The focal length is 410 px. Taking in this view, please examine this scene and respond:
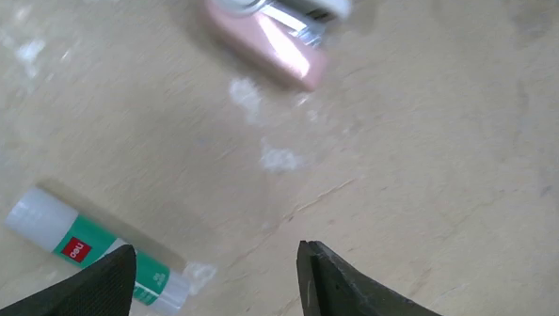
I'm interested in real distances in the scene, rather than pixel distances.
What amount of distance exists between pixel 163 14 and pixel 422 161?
159 millimetres

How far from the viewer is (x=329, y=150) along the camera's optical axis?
21.3 centimetres

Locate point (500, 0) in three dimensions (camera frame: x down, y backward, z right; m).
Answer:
(-0.089, -0.244, 0.124)

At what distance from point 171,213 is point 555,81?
249 mm

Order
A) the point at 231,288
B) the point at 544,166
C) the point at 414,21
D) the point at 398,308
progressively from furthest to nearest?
the point at 544,166
the point at 414,21
the point at 231,288
the point at 398,308

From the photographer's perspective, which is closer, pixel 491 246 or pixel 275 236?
pixel 275 236

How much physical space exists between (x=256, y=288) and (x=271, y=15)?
0.432 ft

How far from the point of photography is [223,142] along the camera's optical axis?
0.624ft

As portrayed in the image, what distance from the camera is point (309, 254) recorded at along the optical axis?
0.139 m

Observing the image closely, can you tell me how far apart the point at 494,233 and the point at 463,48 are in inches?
4.67

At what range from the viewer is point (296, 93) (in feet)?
0.661

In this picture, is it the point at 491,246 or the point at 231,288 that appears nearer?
the point at 231,288

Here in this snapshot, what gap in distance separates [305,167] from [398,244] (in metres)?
0.078

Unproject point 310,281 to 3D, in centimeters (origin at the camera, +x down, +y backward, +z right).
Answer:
(3.9, -12.7, 0.9)

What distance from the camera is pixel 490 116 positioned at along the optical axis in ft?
0.827

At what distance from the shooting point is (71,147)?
164mm

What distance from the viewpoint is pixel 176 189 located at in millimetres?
184

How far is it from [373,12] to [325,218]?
108 millimetres

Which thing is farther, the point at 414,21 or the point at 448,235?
the point at 448,235

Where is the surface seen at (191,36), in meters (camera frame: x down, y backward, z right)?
(-0.054, -0.179, -0.039)

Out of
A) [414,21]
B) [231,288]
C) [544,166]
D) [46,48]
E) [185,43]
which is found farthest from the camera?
[544,166]

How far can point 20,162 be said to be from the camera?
157mm

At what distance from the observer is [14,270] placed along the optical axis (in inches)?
6.33
